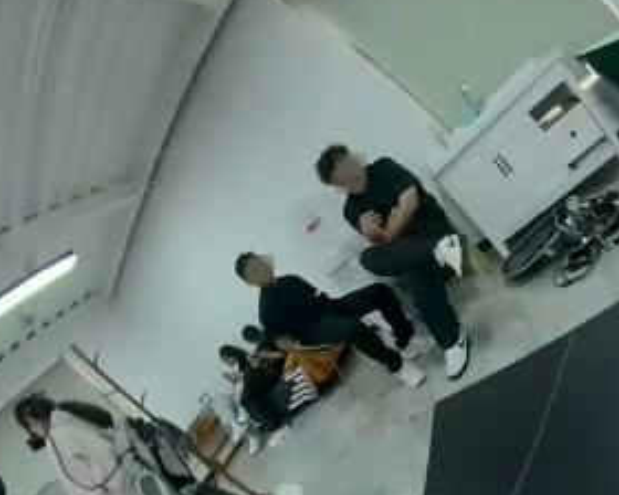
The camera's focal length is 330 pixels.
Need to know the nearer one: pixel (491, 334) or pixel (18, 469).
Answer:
pixel (491, 334)
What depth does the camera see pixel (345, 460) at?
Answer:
about 1.63 m
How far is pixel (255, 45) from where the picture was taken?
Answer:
about 2.59 m
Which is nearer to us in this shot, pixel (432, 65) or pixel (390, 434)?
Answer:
pixel (390, 434)
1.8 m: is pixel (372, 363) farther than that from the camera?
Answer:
yes
